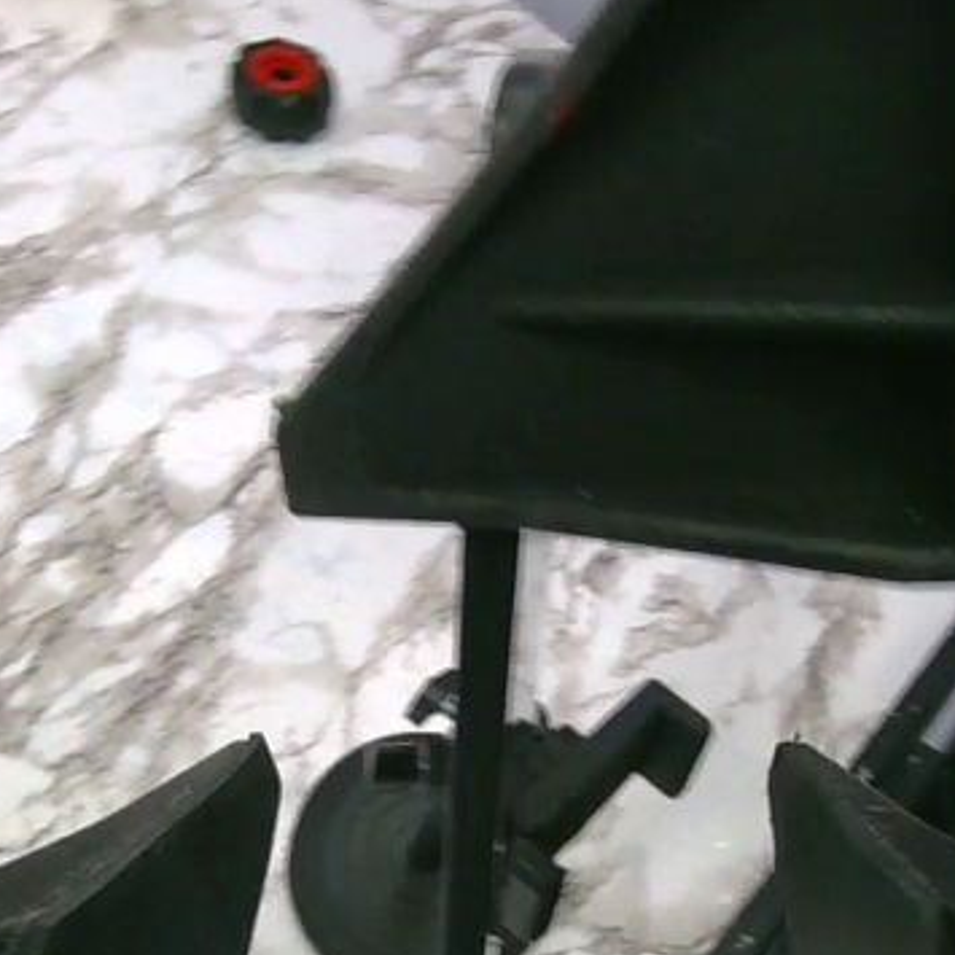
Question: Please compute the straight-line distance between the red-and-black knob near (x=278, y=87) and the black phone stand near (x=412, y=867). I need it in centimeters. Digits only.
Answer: 43.5

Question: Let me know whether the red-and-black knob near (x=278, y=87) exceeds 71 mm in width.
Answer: No.

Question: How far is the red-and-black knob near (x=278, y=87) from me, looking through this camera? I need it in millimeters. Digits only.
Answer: 577

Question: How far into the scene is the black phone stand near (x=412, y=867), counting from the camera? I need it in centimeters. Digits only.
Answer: 42.8

